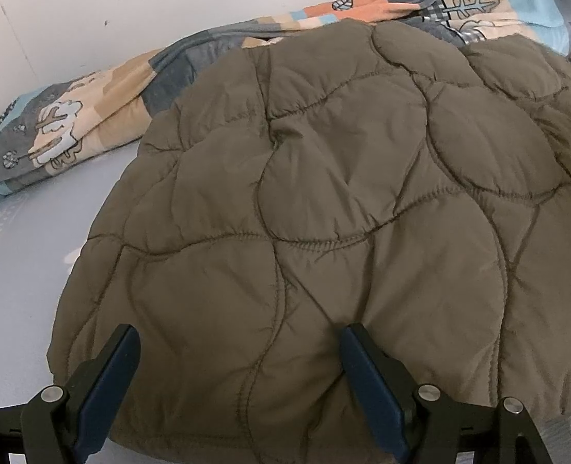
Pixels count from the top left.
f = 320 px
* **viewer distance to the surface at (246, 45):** 441 mm
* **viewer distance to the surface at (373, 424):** 78 mm
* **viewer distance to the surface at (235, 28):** 457 mm
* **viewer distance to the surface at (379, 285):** 120 mm
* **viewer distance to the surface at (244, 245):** 152 mm
